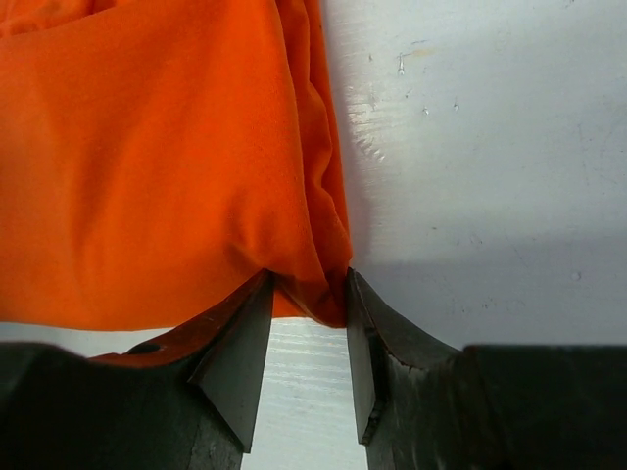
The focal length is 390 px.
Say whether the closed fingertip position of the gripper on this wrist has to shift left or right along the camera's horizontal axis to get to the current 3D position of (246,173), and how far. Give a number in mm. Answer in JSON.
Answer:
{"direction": "left", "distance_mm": 20}

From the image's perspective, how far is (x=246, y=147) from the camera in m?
0.131

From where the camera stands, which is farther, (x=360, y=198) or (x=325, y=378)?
(x=325, y=378)

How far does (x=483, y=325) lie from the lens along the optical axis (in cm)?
13.9

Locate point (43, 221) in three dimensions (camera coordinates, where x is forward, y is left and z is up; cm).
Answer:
(17.4, 12.7, 0.5)

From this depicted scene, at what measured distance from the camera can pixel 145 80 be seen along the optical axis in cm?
14.4

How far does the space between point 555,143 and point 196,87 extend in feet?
0.402

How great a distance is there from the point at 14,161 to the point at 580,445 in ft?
0.717

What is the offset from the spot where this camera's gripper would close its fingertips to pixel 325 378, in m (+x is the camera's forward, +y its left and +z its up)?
(0.017, -0.007, -0.045)

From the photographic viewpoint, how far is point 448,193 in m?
0.133

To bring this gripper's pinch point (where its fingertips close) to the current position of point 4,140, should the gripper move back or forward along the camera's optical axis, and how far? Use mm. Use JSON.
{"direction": "forward", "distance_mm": 22}

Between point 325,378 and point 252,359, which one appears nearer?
point 252,359

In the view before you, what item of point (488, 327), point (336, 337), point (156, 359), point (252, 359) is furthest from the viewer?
point (336, 337)

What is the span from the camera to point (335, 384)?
0.165 meters

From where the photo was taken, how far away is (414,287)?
0.144 m

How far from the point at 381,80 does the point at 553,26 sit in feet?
0.172

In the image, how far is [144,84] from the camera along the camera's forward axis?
0.474ft

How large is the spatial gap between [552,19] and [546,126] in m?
0.031

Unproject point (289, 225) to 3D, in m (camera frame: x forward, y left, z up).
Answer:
(0.128, 0.011, 0.002)

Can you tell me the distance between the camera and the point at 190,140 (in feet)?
0.470

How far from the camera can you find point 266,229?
0.132 m

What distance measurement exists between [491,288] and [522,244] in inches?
0.74

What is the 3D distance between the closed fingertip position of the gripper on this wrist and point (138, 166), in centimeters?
8.1

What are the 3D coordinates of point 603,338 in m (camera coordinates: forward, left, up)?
(0.126, -0.093, -0.035)

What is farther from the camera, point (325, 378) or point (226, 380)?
point (325, 378)

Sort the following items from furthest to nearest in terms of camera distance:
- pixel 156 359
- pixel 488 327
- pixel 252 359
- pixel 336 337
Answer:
pixel 336 337, pixel 488 327, pixel 252 359, pixel 156 359

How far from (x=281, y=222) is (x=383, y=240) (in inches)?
1.58
